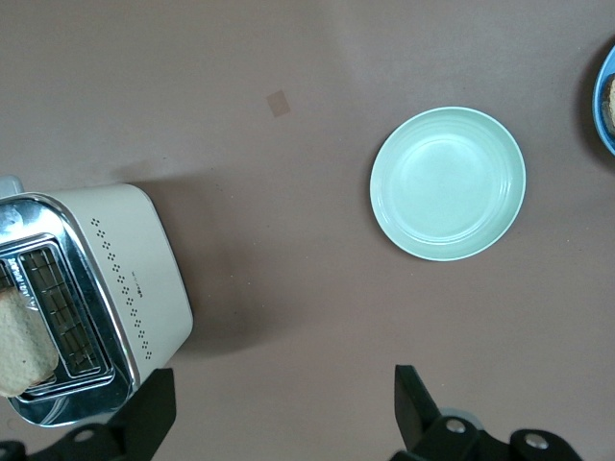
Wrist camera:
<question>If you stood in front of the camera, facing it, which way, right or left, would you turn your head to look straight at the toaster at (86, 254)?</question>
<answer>right</answer>
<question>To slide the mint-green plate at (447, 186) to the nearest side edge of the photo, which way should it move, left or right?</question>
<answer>right</answer>
